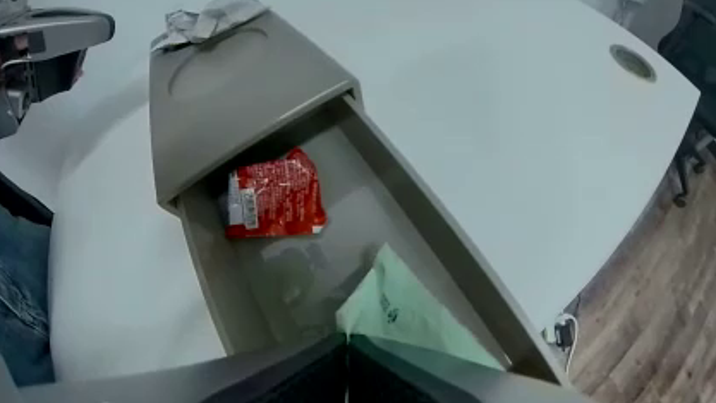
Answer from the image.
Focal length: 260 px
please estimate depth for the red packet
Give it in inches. 6.0
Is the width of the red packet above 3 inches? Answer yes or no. no
